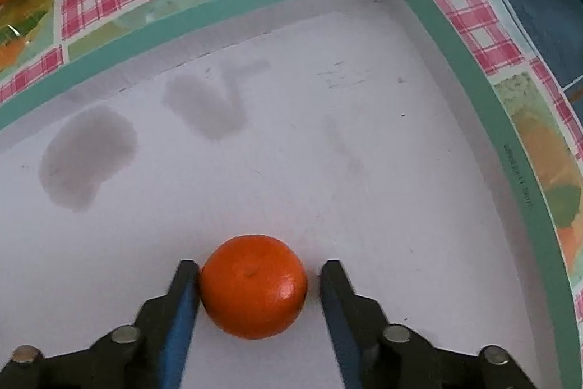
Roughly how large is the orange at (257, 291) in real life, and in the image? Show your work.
Actual size ≈ 3.5 cm
Endpoints: (216, 249), (290, 324)
Size in the image = sqrt((290 - 216)^2 + (324 - 249)^2) = 105 px
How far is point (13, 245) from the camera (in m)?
0.149
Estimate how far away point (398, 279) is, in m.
0.125
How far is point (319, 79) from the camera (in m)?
0.150
